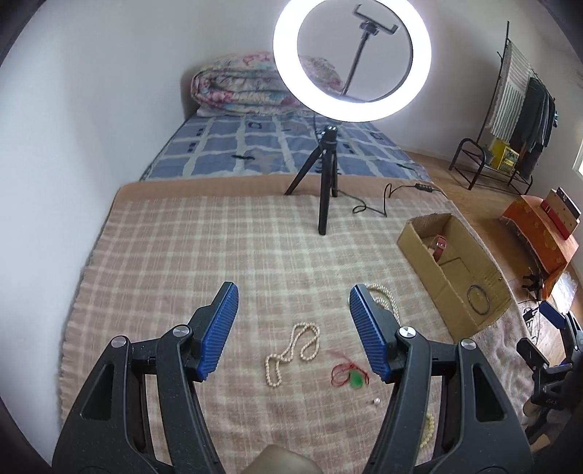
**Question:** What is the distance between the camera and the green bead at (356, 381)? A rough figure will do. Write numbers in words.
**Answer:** Twenty-four centimetres.

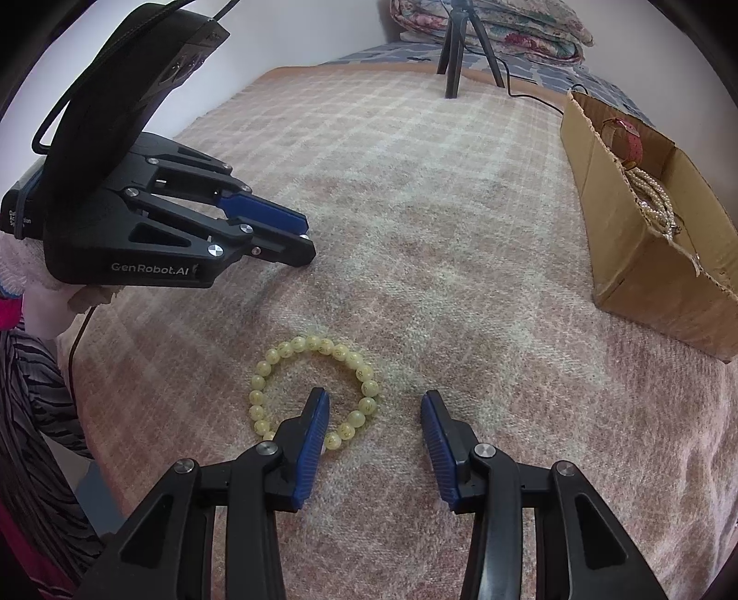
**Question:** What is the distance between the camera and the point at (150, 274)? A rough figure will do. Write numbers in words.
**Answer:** Eight centimetres.

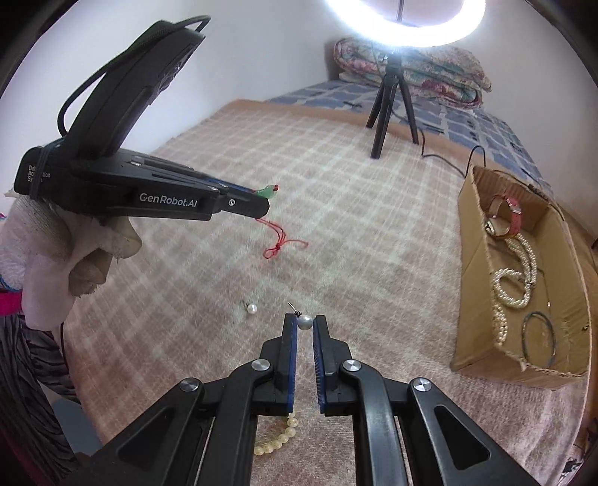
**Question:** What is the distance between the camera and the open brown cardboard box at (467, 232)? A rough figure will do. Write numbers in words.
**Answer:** Twenty-one centimetres.

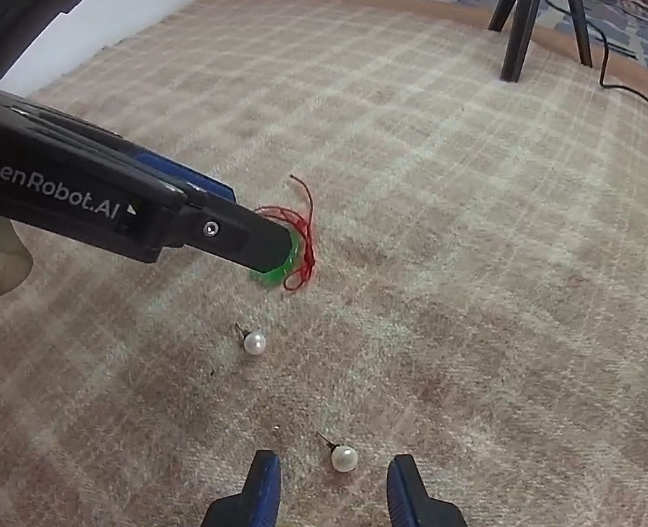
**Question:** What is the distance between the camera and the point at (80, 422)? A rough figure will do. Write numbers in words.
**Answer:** Fifteen centimetres.

